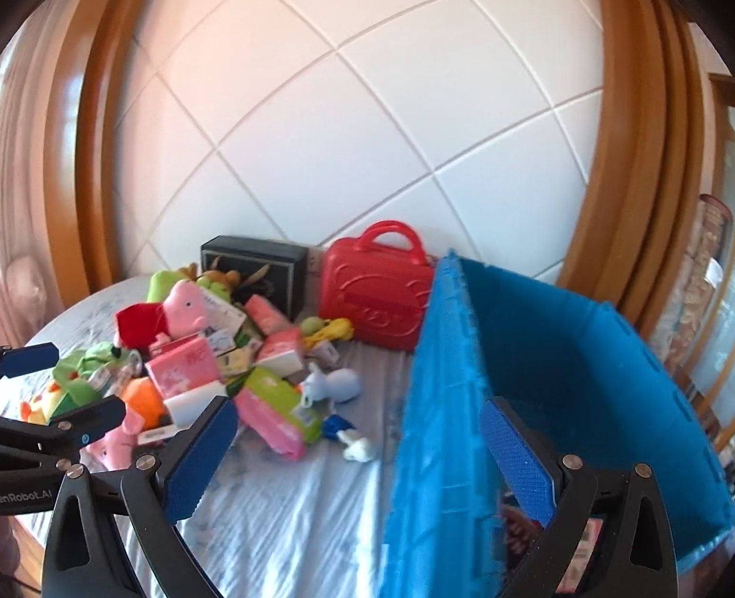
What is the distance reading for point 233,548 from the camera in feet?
0.844

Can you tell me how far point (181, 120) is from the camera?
1.939 feet

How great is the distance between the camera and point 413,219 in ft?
2.448

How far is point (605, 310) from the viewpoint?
0.451 m

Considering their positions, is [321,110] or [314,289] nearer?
[321,110]

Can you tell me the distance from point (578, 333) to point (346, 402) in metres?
0.508

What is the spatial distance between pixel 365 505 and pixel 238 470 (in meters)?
0.205

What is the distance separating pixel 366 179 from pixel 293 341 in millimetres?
435

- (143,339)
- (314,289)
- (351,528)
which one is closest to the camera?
(351,528)

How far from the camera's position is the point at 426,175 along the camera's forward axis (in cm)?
69.0

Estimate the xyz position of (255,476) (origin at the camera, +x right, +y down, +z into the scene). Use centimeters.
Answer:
(-17.2, 27.2, 37.0)

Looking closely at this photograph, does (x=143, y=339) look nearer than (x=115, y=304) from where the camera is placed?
Yes

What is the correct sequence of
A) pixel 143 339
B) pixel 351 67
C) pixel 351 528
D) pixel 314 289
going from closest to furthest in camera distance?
pixel 351 528 < pixel 143 339 < pixel 351 67 < pixel 314 289

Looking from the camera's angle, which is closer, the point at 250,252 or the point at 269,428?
the point at 269,428

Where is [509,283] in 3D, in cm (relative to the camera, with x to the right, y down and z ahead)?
(26.4, -3.0, 50.2)

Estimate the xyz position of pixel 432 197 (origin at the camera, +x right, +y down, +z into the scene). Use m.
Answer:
(0.168, -0.262, 0.713)

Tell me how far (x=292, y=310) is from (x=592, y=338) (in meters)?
0.706

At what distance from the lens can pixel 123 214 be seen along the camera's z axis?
70.4 cm

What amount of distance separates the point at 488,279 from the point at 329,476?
435mm

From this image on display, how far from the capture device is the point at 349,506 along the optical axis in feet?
1.184

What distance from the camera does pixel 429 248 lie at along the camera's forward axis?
772 millimetres

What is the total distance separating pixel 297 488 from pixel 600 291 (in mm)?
886

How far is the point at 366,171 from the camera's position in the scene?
69.5cm
